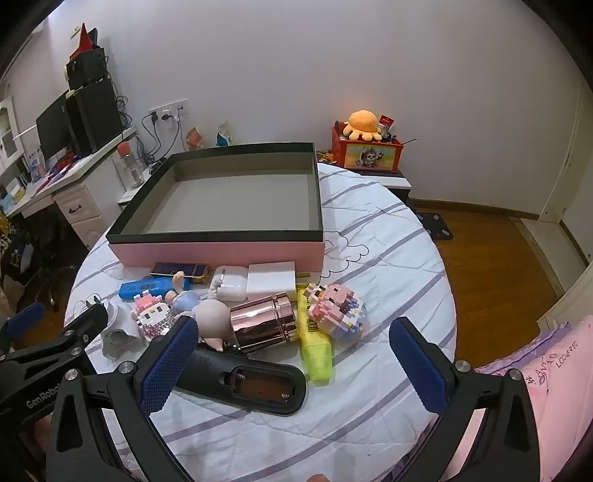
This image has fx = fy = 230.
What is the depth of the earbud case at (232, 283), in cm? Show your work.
Actual size ≈ 3.7 cm
Edges: (210, 282), (246, 285)
Size in pixels = √((246 − 210)² + (285 − 282)²) = 36 px
Distance from the camera = focal length × actual size / size in pixels = 230 × 3.7 / 36 = 23.6 cm
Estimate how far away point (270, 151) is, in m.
0.383
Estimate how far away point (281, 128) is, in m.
1.086
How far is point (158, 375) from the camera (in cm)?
6.6
